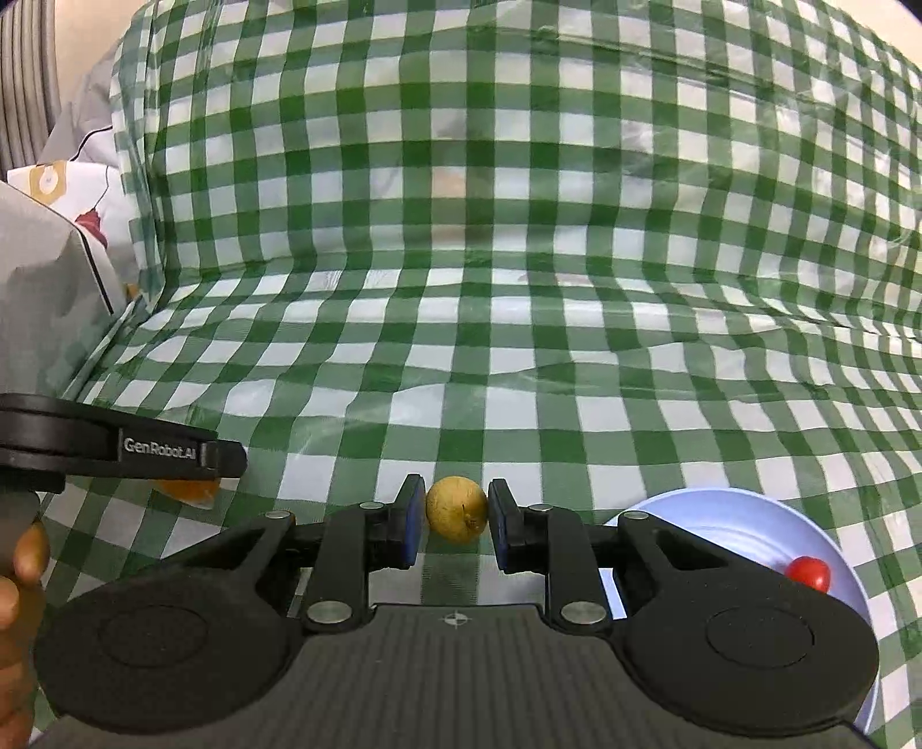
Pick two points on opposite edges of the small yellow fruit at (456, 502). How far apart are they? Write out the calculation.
True size: about 2.1 cm
Edges: (456, 476), (456, 543)
Size in pixels = 543 - 476 = 67 px
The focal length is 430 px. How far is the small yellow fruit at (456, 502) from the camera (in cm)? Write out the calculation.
Depth = focal length * true size / size in pixels = 430 * 2.1 / 67 = 13.5 cm
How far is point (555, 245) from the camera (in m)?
0.407
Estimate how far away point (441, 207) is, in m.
0.392
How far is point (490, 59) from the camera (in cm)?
30.8
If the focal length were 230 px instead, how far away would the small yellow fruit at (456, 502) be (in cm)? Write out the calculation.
Depth = focal length * true size / size in pixels = 230 * 2.1 / 67 = 7.2 cm
